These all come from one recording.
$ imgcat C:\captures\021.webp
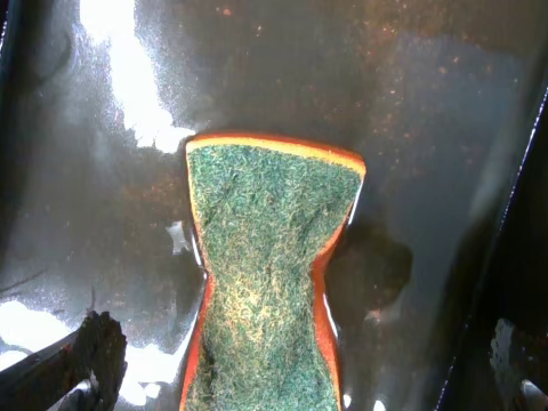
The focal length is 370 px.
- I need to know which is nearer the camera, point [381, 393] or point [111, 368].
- Point [111, 368].
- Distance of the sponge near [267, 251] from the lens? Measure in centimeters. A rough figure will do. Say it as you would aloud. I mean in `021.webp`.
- Twelve centimetres.
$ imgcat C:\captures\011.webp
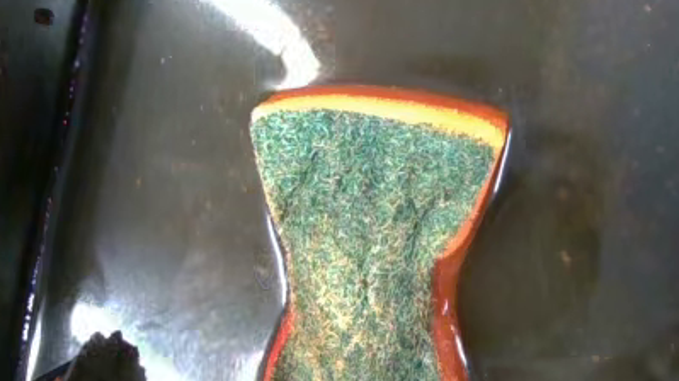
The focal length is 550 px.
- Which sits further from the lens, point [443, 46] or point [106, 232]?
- Point [106, 232].
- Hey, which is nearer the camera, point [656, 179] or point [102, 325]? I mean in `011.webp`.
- Point [656, 179].
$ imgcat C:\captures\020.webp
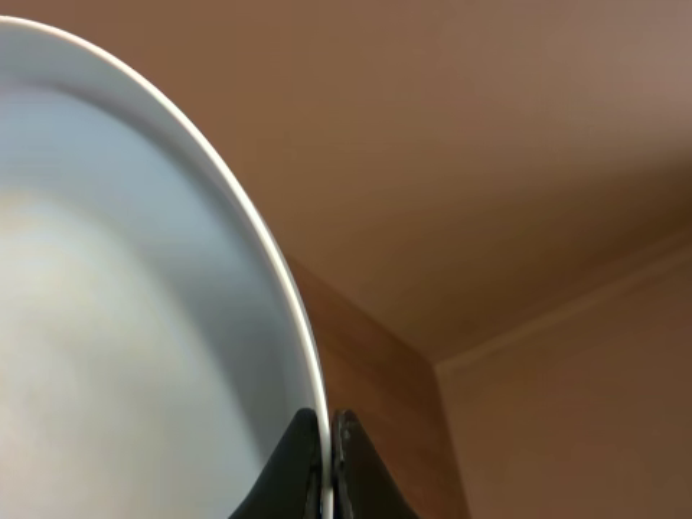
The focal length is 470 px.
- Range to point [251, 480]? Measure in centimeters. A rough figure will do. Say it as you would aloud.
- Eleven centimetres.
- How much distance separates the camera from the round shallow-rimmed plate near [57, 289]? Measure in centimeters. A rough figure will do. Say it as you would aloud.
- Eleven centimetres.
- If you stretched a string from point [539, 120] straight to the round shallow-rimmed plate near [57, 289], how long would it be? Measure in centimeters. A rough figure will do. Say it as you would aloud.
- Sixty centimetres.
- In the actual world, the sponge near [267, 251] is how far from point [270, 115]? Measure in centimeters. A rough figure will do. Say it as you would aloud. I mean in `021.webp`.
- Five centimetres.
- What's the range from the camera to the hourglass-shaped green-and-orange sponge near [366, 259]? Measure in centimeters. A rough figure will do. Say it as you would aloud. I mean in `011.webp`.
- Twelve centimetres.
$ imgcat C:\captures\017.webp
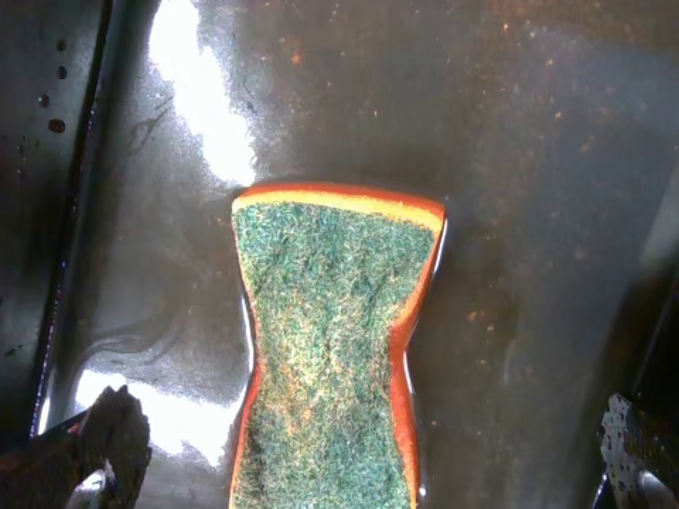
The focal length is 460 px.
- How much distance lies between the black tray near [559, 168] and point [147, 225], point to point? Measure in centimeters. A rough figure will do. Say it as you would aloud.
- Twelve centimetres.
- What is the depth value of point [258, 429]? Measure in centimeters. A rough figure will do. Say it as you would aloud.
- Thirteen centimetres.
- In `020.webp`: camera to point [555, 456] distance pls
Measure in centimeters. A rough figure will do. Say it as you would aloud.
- Seventy-three centimetres.
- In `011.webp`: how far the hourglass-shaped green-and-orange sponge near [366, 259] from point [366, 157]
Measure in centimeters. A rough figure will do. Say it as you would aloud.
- Two centimetres.
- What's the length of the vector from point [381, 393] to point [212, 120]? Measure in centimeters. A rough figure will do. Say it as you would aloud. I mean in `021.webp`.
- Twelve centimetres.
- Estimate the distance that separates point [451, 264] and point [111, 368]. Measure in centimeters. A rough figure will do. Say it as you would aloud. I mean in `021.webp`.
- Twelve centimetres.
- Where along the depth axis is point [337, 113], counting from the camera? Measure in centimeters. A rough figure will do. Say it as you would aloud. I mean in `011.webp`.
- Eleven centimetres.
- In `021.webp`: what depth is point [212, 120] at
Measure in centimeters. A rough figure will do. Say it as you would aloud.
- Thirteen centimetres.
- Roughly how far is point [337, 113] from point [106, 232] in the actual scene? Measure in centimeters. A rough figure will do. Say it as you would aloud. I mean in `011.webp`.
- Eight centimetres.
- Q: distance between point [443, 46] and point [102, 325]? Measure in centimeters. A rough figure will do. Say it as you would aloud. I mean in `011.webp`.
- Twelve centimetres.
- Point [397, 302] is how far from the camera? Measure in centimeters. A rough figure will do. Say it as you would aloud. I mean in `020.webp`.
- Eighty-one centimetres.
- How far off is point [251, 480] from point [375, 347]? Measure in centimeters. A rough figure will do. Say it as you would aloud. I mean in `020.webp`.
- Sixty-nine centimetres.
